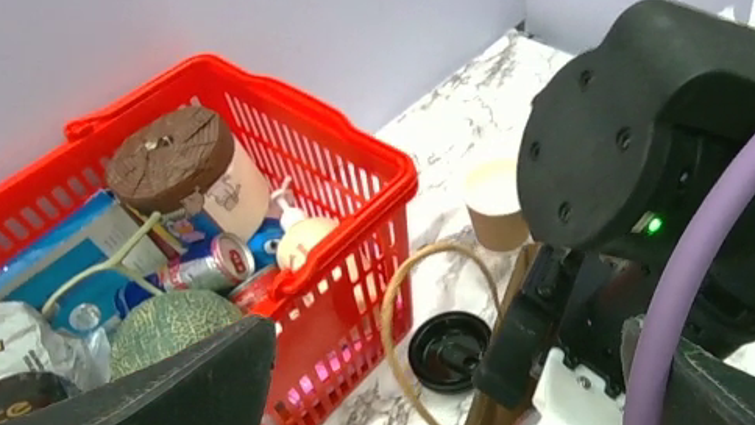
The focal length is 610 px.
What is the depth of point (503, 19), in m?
1.011
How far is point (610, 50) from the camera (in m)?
0.165
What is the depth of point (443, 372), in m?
0.630
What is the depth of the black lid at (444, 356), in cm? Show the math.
Real span ≈ 8.9 cm
Edges: (431, 390), (462, 311)
Apparent span = √((462 - 431)² + (390 - 311)²) = 85 px
Distance from the camera = focal length · real span / apparent span = 610 · 8.9 / 85 = 63.9 cm
